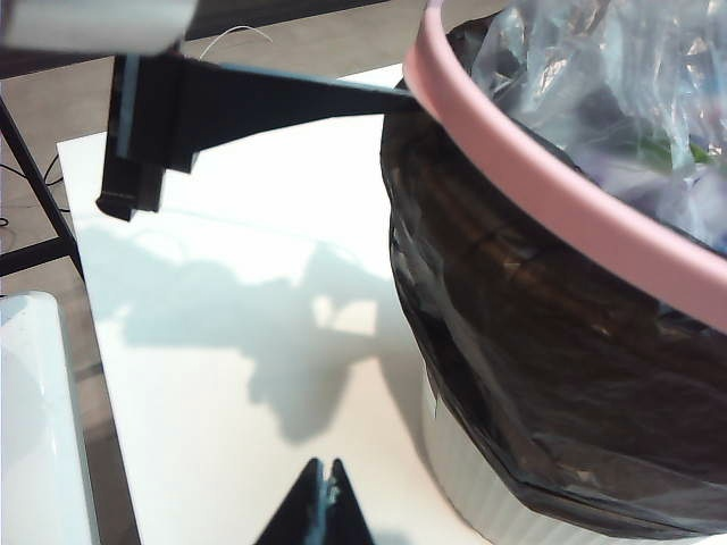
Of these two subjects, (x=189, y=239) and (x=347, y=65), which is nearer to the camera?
(x=189, y=239)

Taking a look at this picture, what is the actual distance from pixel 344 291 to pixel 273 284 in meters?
0.068

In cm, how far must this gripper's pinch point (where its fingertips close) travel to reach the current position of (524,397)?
8.1

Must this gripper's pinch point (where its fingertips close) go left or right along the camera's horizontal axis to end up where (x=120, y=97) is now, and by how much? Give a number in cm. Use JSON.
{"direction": "left", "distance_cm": 5.8}

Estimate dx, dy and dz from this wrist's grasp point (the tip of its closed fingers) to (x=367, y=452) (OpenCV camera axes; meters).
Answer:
(0.007, 0.094, 0.276)

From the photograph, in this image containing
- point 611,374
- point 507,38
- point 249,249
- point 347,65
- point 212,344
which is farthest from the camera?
point 347,65

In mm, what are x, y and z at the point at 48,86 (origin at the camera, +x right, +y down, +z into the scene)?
(-1371, -784, 2206)

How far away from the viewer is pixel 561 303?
0.449ft

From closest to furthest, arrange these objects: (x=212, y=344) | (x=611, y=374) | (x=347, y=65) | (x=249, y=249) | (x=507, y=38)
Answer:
(x=611, y=374)
(x=507, y=38)
(x=212, y=344)
(x=249, y=249)
(x=347, y=65)

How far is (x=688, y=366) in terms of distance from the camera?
0.124 m

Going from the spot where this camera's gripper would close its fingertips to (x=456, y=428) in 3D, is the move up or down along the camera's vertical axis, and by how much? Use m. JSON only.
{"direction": "down", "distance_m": 0.051}

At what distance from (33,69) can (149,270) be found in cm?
240.7

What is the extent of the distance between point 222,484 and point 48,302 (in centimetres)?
25.6

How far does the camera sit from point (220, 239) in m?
0.526

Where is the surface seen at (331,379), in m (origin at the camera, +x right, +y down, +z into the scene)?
(-0.031, 0.088, 0.415)

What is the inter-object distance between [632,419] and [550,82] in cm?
10.5

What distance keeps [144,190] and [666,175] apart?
6.43 inches

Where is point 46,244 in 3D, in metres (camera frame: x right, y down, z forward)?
(-0.707, -0.057, 1.133)

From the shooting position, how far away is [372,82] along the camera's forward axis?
738mm

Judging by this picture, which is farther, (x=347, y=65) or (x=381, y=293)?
(x=347, y=65)

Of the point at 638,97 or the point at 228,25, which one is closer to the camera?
the point at 638,97

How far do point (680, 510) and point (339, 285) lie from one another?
0.352 meters

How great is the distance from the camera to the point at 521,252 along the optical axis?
0.146m

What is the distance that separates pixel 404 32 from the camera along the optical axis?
262.0cm

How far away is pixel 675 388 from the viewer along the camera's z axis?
12.8 centimetres

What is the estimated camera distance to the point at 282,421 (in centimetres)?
38.9

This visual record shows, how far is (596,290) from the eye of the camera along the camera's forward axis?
134mm
